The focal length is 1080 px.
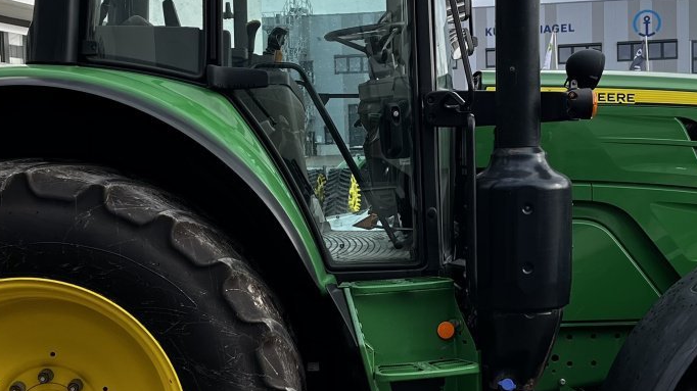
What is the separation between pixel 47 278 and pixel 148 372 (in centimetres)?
39

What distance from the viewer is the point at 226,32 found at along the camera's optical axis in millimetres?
3323

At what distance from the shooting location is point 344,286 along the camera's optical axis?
324 centimetres

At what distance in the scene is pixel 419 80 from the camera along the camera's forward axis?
10.9ft

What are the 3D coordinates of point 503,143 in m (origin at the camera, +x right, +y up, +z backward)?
(0.46, 0.15, -3.19)

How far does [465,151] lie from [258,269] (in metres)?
0.73

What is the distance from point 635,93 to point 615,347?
2.96ft

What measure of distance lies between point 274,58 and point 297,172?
35 centimetres

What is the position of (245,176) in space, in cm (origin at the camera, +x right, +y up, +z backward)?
(-28, 5, -299)

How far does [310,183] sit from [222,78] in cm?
41

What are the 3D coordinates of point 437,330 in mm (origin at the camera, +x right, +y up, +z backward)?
(270, -406, -3243)

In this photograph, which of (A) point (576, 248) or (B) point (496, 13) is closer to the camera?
(B) point (496, 13)

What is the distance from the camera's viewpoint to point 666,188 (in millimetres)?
3749

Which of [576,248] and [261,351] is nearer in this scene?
[261,351]

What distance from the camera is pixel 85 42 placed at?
3.38m

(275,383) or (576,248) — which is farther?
(576,248)

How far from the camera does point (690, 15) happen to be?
49.6 metres

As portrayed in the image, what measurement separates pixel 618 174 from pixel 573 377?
2.40ft

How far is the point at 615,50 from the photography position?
48218 mm

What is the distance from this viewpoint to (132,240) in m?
2.95

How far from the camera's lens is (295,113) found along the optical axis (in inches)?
131
